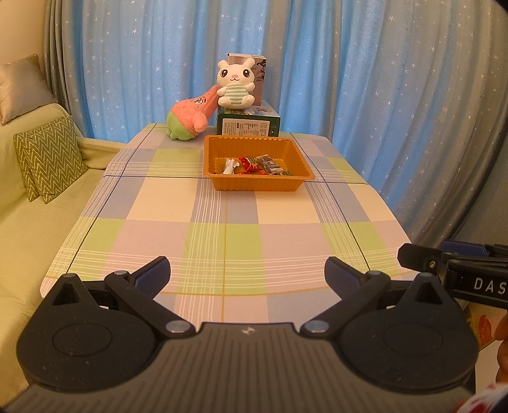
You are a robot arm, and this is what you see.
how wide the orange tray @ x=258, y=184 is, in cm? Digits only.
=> 27.4
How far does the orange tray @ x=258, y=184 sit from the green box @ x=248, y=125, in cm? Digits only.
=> 25.3
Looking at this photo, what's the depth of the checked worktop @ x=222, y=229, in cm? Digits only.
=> 48.5
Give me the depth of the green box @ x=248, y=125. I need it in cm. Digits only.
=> 73.6
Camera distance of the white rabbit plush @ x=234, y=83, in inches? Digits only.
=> 27.3
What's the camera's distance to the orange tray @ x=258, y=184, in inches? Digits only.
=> 23.0
